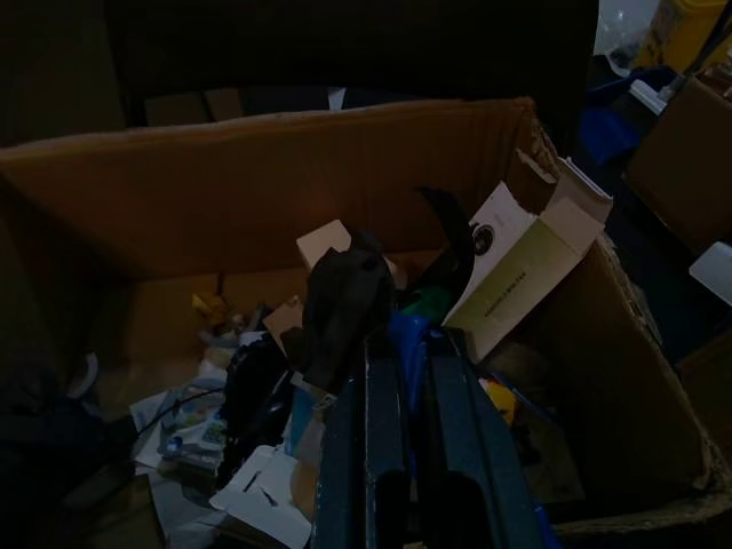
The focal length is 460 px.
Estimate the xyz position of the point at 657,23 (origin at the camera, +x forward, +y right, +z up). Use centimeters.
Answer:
(123.2, 76.5, 65.1)

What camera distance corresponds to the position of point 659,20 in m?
1.218

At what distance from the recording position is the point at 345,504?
0.211 feet

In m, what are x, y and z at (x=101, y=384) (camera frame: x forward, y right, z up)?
(0.457, -0.260, -0.112)

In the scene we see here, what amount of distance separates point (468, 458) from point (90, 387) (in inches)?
17.94

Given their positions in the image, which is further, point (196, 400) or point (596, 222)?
point (196, 400)

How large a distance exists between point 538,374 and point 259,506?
0.821 feet

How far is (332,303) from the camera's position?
12.62 inches

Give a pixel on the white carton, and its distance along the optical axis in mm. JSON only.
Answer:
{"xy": [520, 269], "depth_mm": 338}

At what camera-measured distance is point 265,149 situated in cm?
39.9

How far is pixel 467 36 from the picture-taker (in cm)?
35.8

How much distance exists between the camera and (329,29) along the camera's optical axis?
382 mm

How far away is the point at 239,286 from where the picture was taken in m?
0.515

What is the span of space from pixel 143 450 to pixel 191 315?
5.68 inches

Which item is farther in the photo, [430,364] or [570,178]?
[570,178]

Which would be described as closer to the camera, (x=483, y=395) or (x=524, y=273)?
(x=483, y=395)

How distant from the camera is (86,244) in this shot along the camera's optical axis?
0.470m

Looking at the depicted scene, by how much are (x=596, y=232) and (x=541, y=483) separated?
21.1 cm
